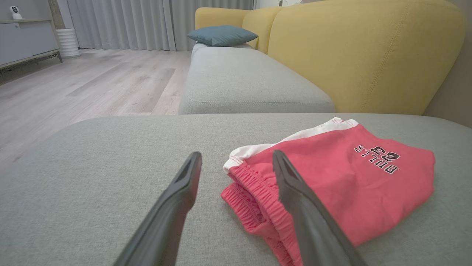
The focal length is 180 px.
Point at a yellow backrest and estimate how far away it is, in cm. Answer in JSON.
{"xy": [372, 48], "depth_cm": 54.4}
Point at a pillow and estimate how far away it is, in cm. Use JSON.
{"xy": [226, 35], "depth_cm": 150.5}
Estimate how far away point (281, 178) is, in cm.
8.7
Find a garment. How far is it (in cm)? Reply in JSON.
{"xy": [367, 174], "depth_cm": 22.9}
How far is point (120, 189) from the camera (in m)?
0.216
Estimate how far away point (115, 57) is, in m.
2.581
